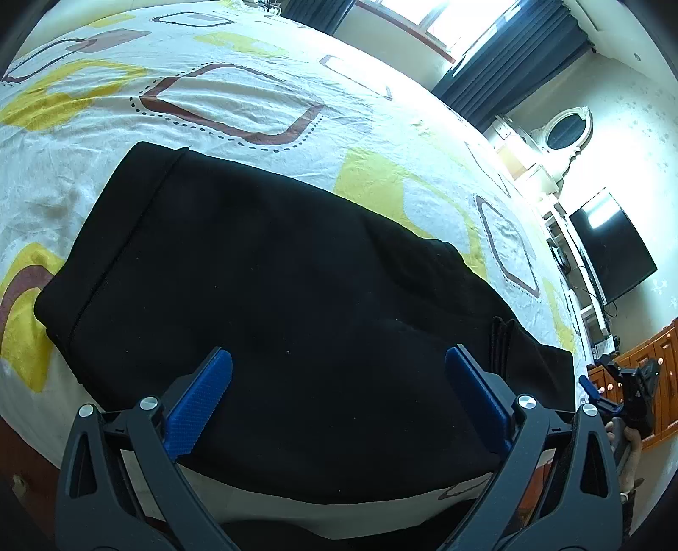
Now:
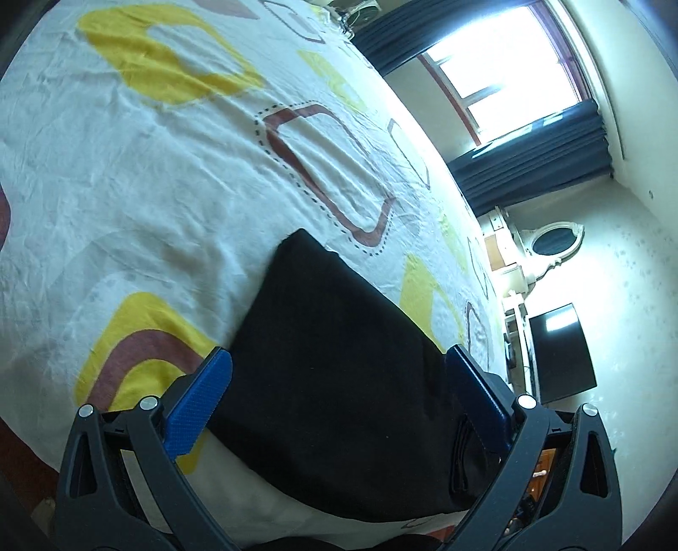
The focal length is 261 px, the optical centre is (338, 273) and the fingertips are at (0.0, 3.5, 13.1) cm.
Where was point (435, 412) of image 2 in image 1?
[431, 320]
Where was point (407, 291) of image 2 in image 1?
[350, 178]
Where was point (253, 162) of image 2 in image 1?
[127, 125]
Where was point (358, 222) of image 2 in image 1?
[256, 129]
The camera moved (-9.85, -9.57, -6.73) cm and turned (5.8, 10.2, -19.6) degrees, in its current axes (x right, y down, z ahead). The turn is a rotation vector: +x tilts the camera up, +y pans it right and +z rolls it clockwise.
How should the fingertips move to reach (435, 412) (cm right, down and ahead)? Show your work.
Same point in image 1: (431, 320)
Lens distortion: too large to triangulate
Depth by eye ≈ 26.4 cm
Right of the camera ≈ 11.6 cm
Down from the camera ≈ 16.6 cm
From the fingertips = (right, down, depth) - fingertips = (11.6, 16.6, 26.4) - (0.0, 3.5, 13.1) = (11.6, 13.1, 13.3) cm
If I closed now, would that point be between the fingertips? no
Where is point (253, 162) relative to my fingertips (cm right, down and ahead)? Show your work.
Same point in image 1: (127, 125)
Lens distortion: too large to triangulate
Depth by eye ≈ 20.5 cm
Right of the camera ≈ -7.5 cm
Down from the camera ≈ -9.7 cm
From the fingertips = (right, down, depth) - fingertips = (-7.5, -9.7, 20.5) - (0.0, 3.5, 13.1) = (-7.5, -13.2, 7.4) cm
If I closed now, would that point be between the fingertips? no
